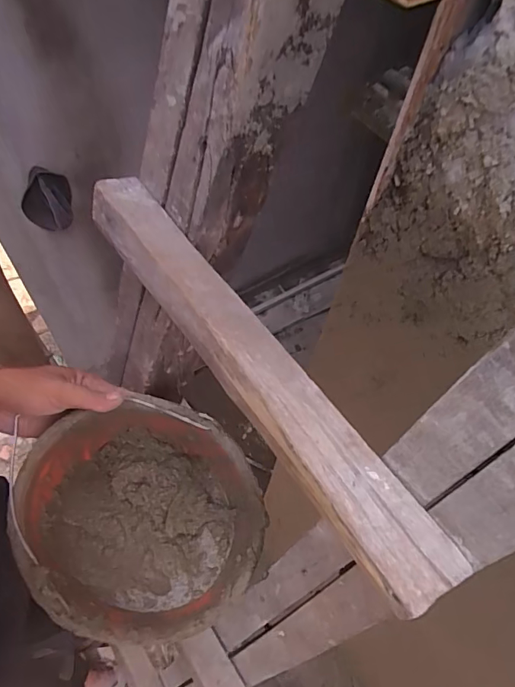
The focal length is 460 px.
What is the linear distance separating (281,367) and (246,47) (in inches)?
7.66

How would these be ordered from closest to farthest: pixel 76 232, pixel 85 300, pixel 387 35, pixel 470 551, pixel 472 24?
pixel 470 551, pixel 472 24, pixel 387 35, pixel 76 232, pixel 85 300

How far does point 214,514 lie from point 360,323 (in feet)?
1.183

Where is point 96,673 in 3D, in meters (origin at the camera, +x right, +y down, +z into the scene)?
(-0.388, 0.798, 1.038)

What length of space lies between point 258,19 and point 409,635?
1.560 m

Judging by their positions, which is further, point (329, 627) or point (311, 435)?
point (329, 627)

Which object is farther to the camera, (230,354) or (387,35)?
(387,35)

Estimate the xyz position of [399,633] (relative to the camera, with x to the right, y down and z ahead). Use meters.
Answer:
(0.443, 0.906, 1.392)

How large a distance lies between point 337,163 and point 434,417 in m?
1.617

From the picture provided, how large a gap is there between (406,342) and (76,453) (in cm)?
45.4

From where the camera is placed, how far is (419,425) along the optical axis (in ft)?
0.867

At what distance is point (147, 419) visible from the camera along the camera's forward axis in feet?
1.621

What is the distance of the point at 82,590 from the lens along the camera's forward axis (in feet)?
1.423

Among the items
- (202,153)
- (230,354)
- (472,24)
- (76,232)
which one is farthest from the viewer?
(76,232)

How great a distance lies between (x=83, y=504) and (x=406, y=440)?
394mm

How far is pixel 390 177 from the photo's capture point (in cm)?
55.6

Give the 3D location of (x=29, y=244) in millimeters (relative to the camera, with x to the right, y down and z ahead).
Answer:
(-850, -366, 1716)

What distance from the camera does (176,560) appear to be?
18.90 inches

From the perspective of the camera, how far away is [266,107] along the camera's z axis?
329 mm

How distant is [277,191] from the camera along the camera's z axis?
6.300 ft

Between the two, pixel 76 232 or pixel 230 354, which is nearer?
pixel 230 354

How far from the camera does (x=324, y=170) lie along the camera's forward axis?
1773mm

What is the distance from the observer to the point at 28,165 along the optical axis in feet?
5.014
